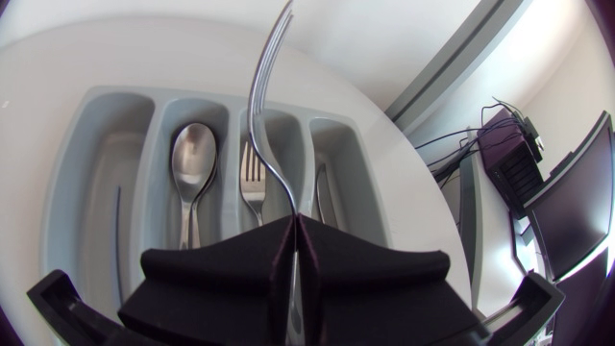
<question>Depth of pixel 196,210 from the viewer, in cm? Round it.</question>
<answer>17cm.</answer>
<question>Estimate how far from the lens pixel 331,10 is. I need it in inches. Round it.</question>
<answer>I'd say 16in.</answer>
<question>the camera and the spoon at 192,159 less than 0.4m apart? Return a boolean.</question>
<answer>true</answer>
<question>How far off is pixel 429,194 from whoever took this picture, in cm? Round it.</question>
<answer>Its depth is about 33cm.</answer>
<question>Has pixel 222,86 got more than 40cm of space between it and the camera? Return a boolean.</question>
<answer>false</answer>
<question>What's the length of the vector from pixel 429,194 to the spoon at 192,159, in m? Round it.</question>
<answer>Somewhere around 0.36m.</answer>
